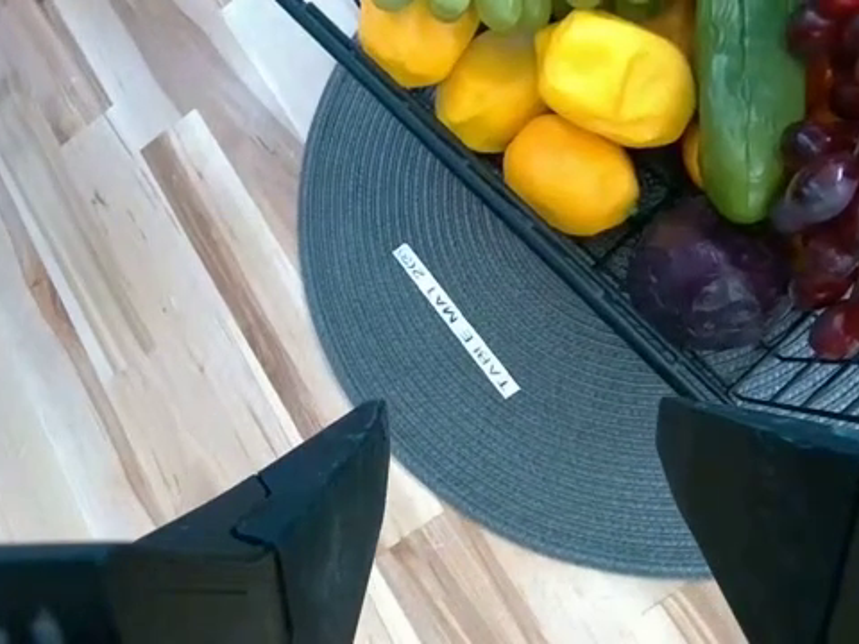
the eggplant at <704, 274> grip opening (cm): 5.8
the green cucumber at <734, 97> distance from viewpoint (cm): 20.4
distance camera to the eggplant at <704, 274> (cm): 22.3
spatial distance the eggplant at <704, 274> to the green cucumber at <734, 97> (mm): 64
